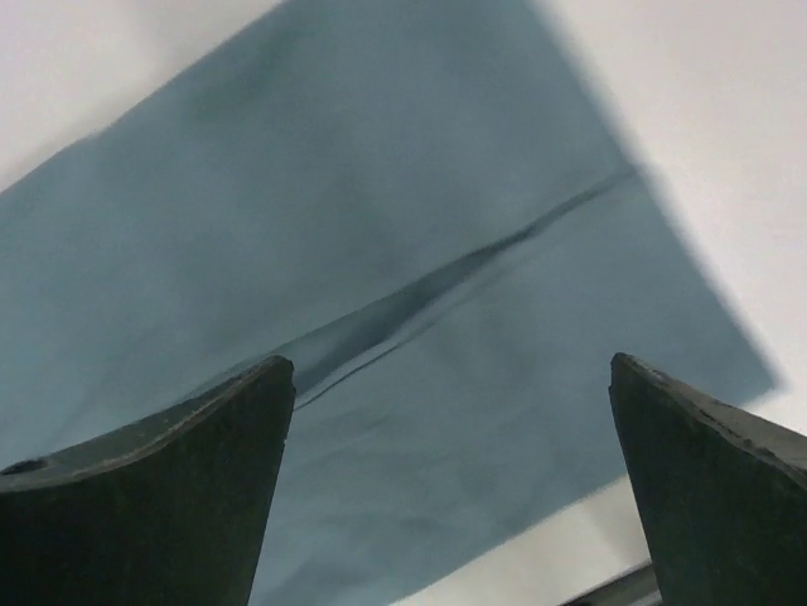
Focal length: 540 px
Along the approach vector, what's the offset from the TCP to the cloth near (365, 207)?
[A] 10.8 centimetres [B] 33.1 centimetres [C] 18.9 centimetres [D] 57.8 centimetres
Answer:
A
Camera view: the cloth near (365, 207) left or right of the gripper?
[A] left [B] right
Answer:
A
